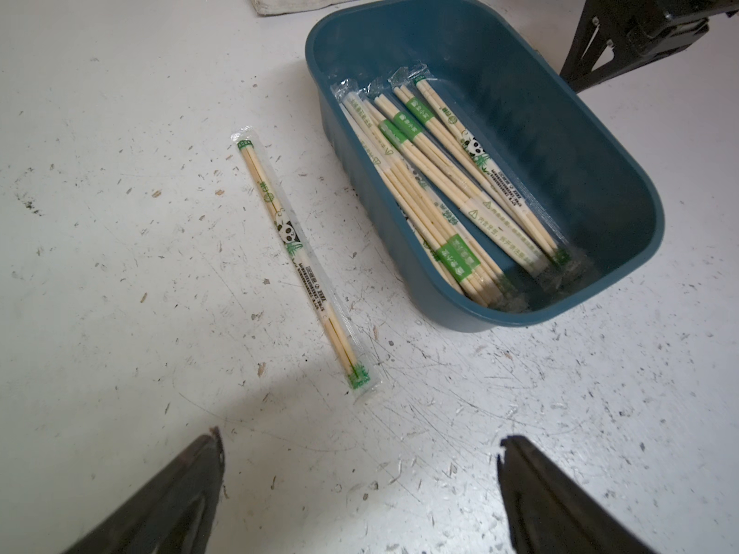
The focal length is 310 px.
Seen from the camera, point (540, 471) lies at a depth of 8 centimetres.
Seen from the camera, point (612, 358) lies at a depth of 22 centimetres.
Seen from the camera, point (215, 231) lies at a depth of 22 centimetres.
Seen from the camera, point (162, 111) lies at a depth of 26 centimetres.
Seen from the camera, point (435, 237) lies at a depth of 23 centimetres.
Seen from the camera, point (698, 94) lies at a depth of 34 centimetres.
